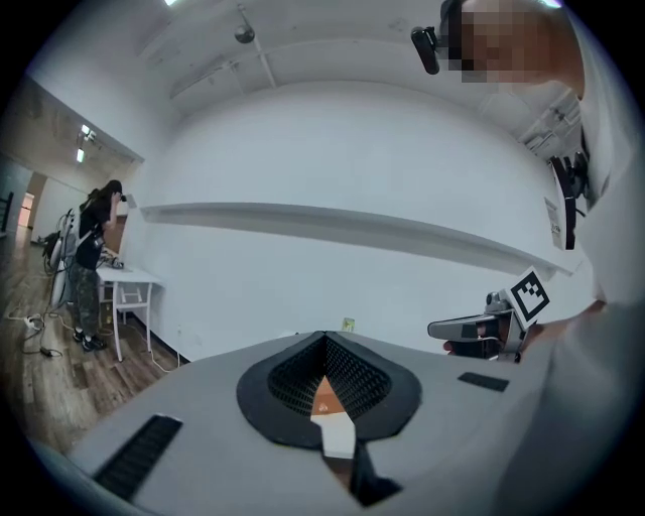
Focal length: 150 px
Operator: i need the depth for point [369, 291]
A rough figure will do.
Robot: about 92 cm
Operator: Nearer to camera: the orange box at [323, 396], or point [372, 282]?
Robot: the orange box at [323, 396]
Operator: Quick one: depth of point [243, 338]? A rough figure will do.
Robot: about 96 cm
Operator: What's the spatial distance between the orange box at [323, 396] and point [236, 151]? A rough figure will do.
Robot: about 159 cm
